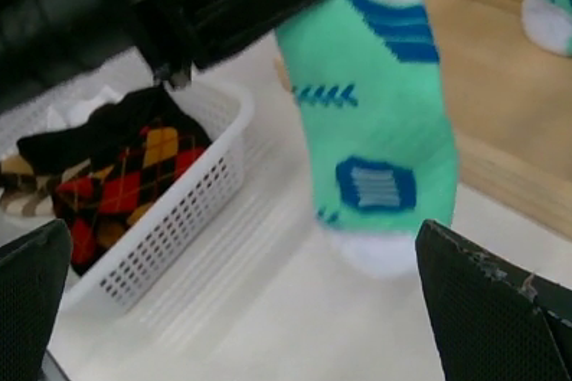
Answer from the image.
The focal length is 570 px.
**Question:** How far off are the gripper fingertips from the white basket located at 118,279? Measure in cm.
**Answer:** approx 35.2 centimeters

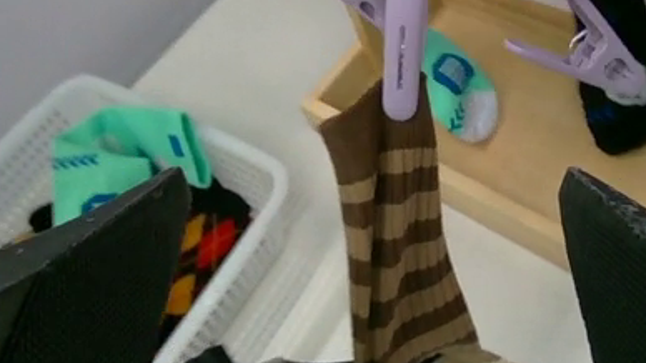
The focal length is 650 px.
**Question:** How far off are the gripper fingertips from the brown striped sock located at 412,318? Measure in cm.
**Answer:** approx 19.7 centimeters

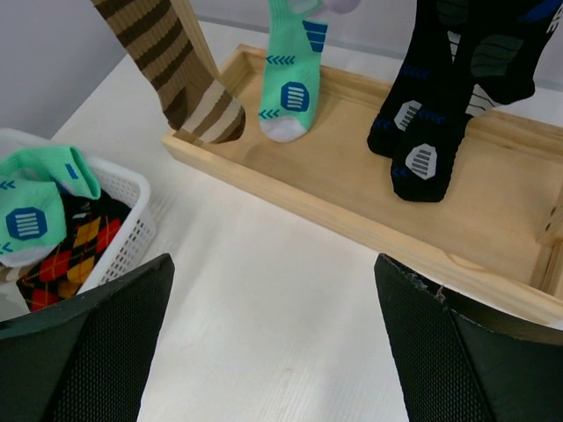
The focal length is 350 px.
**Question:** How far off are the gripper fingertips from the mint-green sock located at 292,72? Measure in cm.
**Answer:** approx 43.3 centimeters

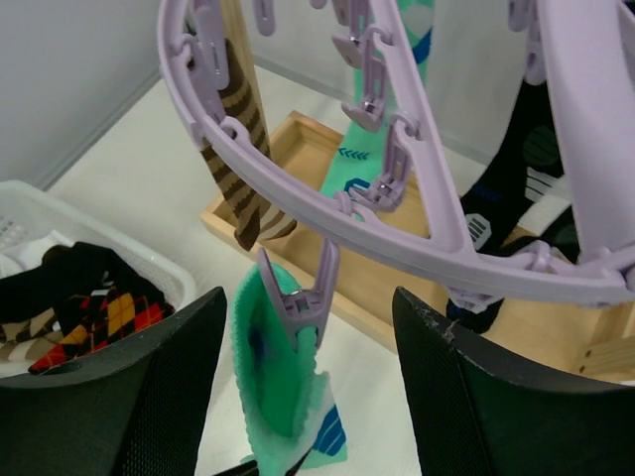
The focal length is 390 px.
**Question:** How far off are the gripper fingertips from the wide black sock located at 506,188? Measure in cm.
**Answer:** approx 40.7 centimeters

